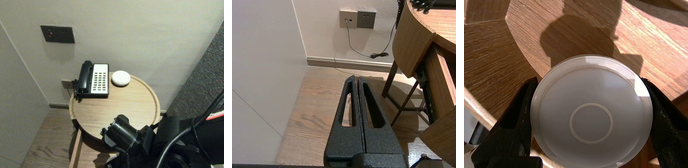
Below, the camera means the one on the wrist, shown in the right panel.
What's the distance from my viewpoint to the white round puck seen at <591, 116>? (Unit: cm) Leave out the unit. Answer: 8.3
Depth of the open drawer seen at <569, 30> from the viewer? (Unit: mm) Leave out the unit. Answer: 192
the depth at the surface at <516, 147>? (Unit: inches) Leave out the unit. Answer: 2.5
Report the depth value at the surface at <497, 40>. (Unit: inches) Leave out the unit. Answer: 7.6
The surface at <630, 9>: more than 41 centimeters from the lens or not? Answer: no
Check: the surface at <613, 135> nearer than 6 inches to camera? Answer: yes
